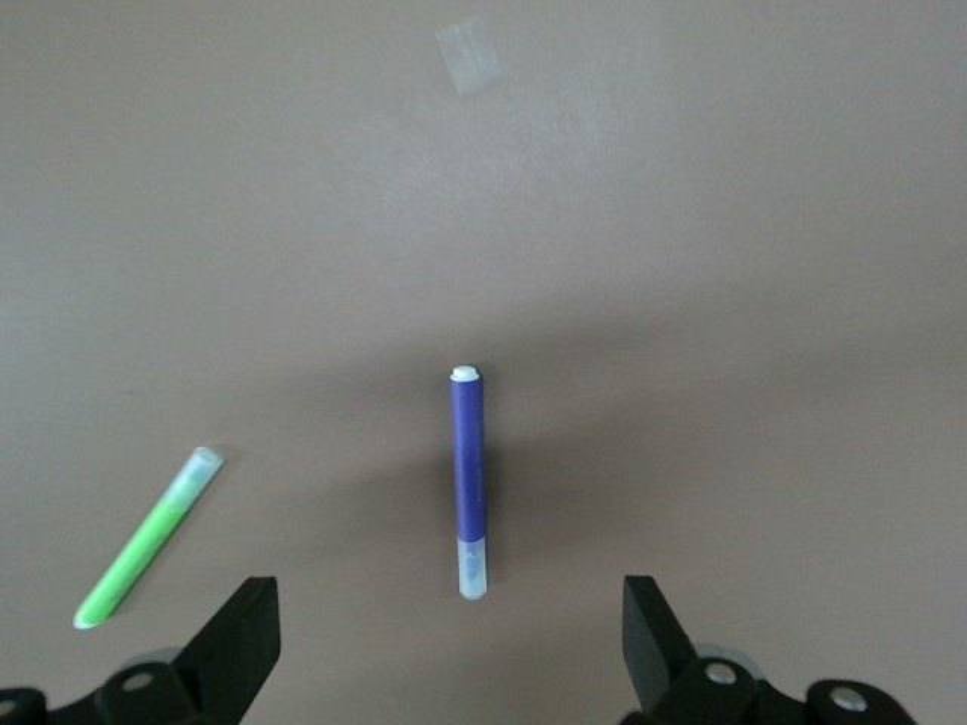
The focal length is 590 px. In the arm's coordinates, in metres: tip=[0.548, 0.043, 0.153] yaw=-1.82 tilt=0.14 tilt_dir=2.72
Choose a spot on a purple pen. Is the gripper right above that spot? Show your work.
Purple pen: at (464, 378)
Where the gripper would land: (473, 436)
Offset right in the picture ≈ -0.003 m
Offset up in the picture ≈ 0.029 m
Picture right, in the arm's axes = (cos(yaw), sin(yaw)) = (cos(-1.82), sin(-1.82)) = (-0.247, -0.969)
Picture up, in the arm's axes = (-sin(yaw), cos(yaw)) = (0.969, -0.247)
Move = offset right × picture right + offset up × picture up = -0.003 × (-0.247, -0.969) + 0.029 × (0.969, -0.247) = (0.029, -0.004) m
Target = tip + move = (0.548, 0.043) + (0.029, -0.004) = (0.577, 0.039) m
Length of the move = √(0.029² + (-0.004)²) = 0.029 m
Lined up (within 0.02 m)? 0.029 ≥ 0.02, so no
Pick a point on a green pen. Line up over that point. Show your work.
Green pen: at (203, 464)
Where the gripper would land: (473, 436)
Offset right in the picture ≈ -0.140 m
Offset up in the picture ≈ -0.016 m
Picture right, in the arm's axes = (cos(yaw), sin(yaw)) = (cos(-1.82), sin(-1.82)) = (-0.247, -0.969)
Picture up, in the arm's axes = (-sin(yaw), cos(yaw)) = (0.969, -0.247)
Move = offset right × picture right + offset up × picture up = -0.140 × (-0.247, -0.969) + (-0.016) × (0.969, -0.247) = (0.019, 0.140) m
Target = tip + move = (0.548, 0.043) + (0.019, 0.140) = (0.567, 0.183) m
Length of the move = √(0.019² + 0.140²) = 0.141 m
Lined up before moving (within 0.02 m)? 0.141 ≥ 0.02, so no
